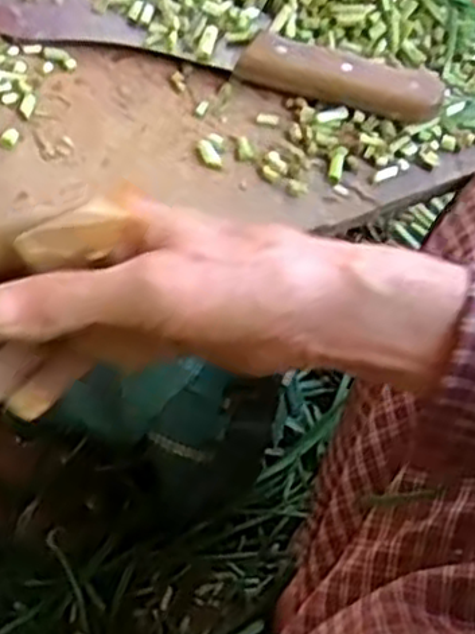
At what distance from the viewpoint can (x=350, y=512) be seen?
483mm

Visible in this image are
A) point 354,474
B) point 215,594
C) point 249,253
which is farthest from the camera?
point 215,594

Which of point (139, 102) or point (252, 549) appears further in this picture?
point (252, 549)

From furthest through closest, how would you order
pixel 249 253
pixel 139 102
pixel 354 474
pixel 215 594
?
pixel 215 594 → pixel 139 102 → pixel 354 474 → pixel 249 253

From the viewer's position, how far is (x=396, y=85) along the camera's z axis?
534mm

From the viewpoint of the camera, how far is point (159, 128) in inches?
20.69

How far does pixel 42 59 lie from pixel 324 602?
1.151 ft

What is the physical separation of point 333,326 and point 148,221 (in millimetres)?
71

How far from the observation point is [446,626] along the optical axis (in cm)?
39.6

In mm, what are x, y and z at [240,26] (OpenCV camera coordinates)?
(1, -174, 547)

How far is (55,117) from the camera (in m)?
0.518

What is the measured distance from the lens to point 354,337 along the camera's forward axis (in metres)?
0.308

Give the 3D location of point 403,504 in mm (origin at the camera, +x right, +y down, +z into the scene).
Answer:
(83, 94, 444)

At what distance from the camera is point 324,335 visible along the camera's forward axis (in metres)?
0.306

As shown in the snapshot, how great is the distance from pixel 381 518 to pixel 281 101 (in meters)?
0.254

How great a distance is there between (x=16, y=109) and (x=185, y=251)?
0.888 ft

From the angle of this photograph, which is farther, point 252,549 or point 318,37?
point 252,549

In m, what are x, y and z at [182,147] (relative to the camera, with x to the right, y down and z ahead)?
(-0.032, -0.097, 0.521)

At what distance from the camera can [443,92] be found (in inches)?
22.05

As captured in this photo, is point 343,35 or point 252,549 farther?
point 252,549

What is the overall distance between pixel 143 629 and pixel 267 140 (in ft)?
1.416

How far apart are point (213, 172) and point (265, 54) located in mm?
84

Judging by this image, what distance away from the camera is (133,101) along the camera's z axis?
1.758ft
